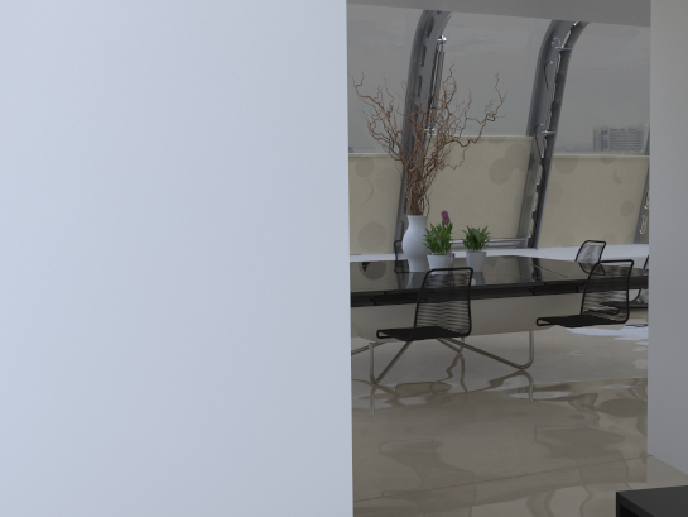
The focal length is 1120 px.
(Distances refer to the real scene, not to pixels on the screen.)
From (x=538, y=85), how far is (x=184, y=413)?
9618 millimetres

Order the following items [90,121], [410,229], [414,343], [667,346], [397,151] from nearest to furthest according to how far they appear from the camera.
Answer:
[90,121] < [667,346] < [410,229] < [414,343] < [397,151]

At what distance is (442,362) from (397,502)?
13.0 ft

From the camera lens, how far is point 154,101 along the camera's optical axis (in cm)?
238

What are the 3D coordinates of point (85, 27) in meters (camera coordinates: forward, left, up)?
(2.35, 0.52, 0.47)

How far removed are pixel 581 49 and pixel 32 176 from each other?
9927 millimetres

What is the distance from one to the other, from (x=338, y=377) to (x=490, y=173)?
933cm

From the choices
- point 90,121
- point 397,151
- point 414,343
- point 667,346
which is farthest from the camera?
point 397,151

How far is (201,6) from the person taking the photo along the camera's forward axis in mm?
2377

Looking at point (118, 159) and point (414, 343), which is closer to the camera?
point (118, 159)

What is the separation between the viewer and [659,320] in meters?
5.67

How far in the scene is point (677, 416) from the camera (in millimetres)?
5489

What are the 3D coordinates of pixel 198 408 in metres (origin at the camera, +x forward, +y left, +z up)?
(2.43, 0.31, -0.32)

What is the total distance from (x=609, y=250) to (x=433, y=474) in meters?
7.10

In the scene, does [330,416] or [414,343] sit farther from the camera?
[414,343]

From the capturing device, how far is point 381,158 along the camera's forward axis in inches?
435

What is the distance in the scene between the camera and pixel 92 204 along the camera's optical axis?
237cm

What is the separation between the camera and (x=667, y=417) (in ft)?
18.4

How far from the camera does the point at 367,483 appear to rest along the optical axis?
5.42 m

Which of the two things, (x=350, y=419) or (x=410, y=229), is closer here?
(x=350, y=419)

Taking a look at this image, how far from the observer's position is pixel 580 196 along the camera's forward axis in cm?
1215

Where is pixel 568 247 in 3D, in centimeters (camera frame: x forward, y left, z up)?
(1207, -245, 13)

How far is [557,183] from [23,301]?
33.1 ft
